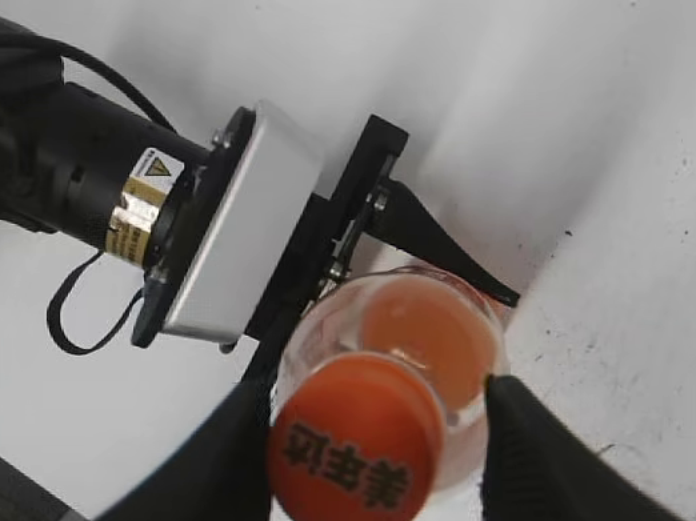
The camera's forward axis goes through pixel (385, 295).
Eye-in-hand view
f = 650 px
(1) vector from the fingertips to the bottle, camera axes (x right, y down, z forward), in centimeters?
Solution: 0.1, -1.3, -0.1
